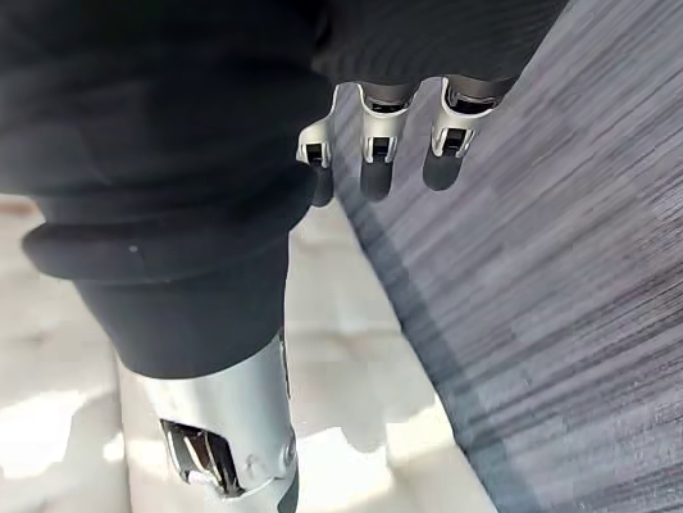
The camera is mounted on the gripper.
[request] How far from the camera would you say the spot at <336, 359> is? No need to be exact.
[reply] About 68 centimeters.
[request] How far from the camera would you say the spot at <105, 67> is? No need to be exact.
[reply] About 4 centimeters.
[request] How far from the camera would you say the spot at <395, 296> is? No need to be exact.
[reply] About 79 centimeters.
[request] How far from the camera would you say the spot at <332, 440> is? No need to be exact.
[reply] About 55 centimeters.
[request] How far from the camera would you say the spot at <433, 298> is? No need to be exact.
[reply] About 73 centimeters.
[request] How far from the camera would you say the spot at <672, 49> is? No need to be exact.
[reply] About 54 centimeters.
